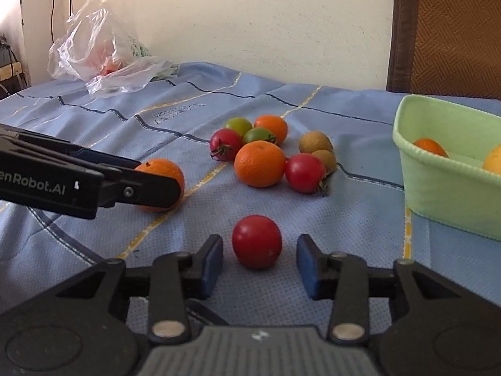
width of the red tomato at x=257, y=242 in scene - 2.4 centimeters
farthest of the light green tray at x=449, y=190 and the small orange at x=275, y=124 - the small orange
